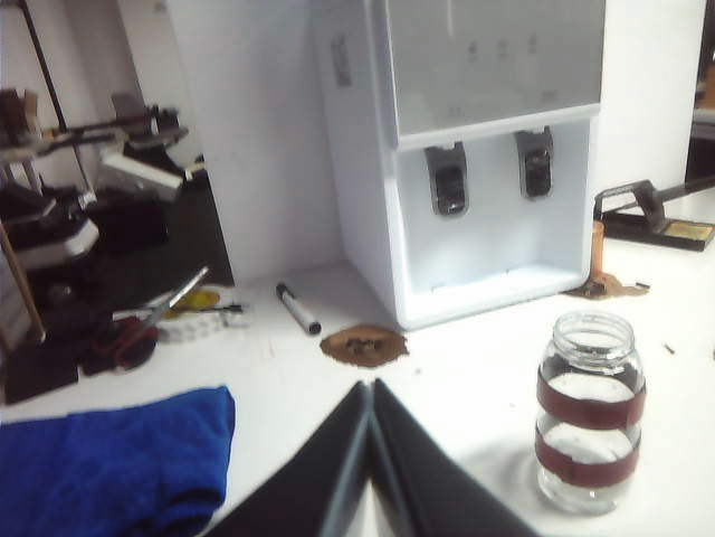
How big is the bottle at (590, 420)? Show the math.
True size: about 13.5 cm
Edges: (587, 512), (594, 312)
Apparent size = sqrt((594 - 587)^2 + (512 - 312)^2) = 200 px
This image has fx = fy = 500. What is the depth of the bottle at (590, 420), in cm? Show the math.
Depth = focal length * true size / apparent size = 500 * 13.5 / 200 = 33.8 cm
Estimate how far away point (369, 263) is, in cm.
66.9
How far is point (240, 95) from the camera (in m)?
0.705
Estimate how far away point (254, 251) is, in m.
0.794
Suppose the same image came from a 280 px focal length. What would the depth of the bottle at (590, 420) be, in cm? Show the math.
Depth = focal length * true size / apparent size = 280 * 13.5 / 200 = 18.9 cm
